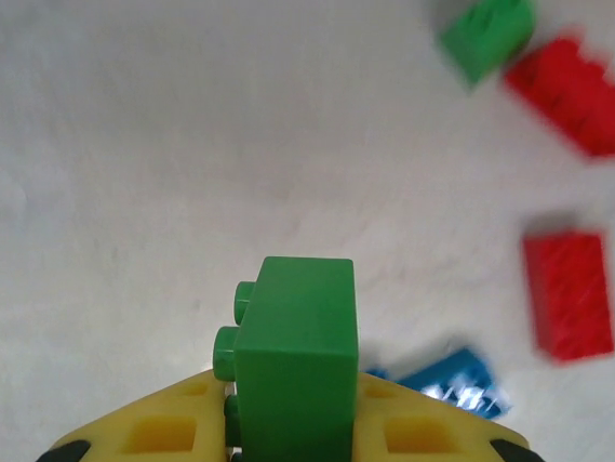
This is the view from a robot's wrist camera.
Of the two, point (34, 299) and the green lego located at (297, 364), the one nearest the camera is the green lego located at (297, 364).
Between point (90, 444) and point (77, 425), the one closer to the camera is point (90, 444).
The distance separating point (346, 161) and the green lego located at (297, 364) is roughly 0.165 metres.
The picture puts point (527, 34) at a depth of 0.197 metres.
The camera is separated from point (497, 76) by 0.218 metres.
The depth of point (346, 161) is 0.220 metres.
